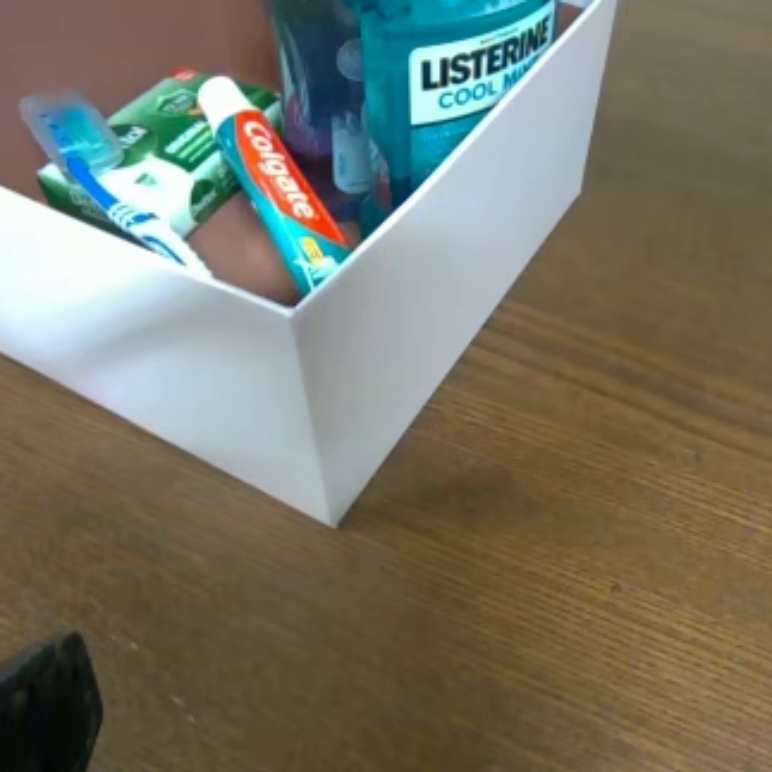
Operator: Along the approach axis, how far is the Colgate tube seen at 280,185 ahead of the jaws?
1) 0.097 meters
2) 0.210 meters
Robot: 2
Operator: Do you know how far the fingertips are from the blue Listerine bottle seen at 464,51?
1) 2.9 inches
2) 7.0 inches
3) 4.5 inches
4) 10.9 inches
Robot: 2
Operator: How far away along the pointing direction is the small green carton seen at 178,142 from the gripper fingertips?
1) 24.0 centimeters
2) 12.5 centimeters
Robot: 1
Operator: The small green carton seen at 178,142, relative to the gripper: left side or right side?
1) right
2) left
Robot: 2
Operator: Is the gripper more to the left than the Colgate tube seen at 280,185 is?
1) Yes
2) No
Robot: 2
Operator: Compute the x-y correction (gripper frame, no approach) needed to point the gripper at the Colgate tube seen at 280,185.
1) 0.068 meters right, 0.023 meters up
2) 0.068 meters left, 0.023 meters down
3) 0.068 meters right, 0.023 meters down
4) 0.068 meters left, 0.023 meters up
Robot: 4
